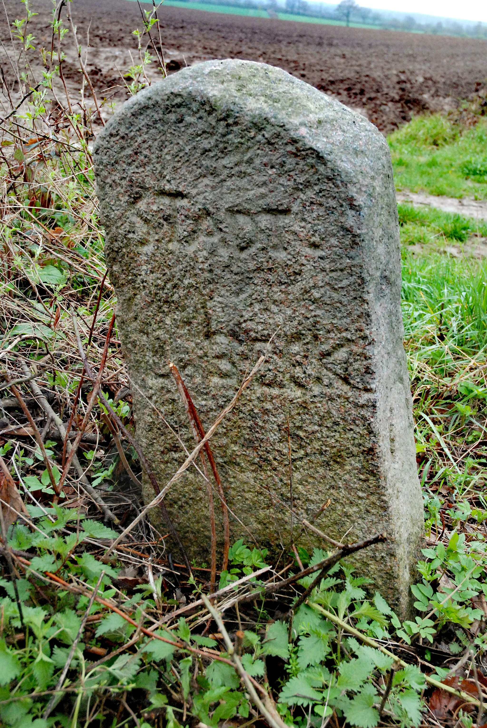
**How distant is the young green leaf at 299,692 from the granite boundary stone at 243,274?**
0.467 m

**Please check if the fallen dry leaf at 452,701's width goes beyond 0.09 m. True or false?**
false

**For my lab report, what is the width of the granite boundary stone?**
0.333 m

**Tell me how far into the scene the reddish-brown stem at 135,447 sits, measured from the camera.**
0.968 m

**Before the grasp: does the young green leaf at 299,692 fit within a 0.01 m grip aperture? True or false?**
false

**What's the camera depth reading for the young green leaf at 299,692?**
0.781 m

